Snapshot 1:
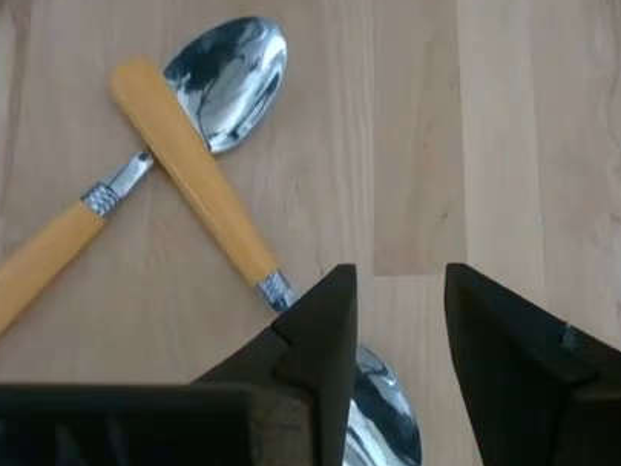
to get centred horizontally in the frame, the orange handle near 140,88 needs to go right.
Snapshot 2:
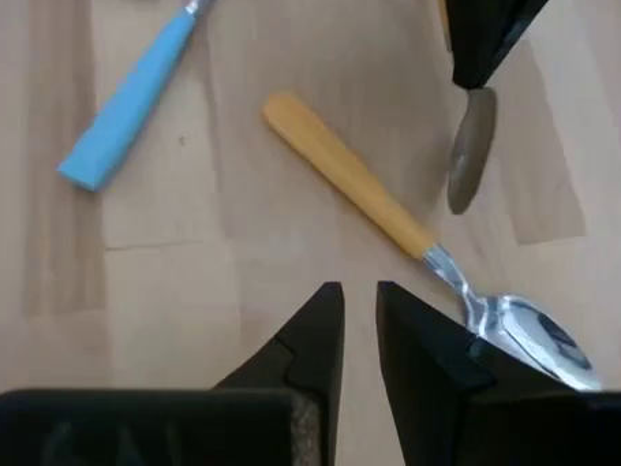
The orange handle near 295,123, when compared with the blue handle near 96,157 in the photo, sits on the right.
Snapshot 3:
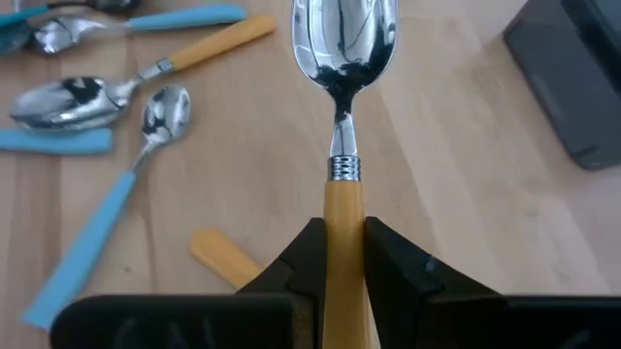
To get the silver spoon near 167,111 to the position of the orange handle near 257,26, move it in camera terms 51 mm right, 80 mm up and 49 mm forward.
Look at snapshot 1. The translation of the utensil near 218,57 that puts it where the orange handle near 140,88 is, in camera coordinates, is 28 mm left, 13 mm down and 5 mm back.
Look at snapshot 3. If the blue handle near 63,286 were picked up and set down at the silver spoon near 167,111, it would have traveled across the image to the right.
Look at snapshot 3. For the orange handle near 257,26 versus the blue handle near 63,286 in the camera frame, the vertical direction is up.
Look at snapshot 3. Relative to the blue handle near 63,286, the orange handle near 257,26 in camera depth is farther.
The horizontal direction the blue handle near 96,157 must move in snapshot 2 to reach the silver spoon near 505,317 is right.
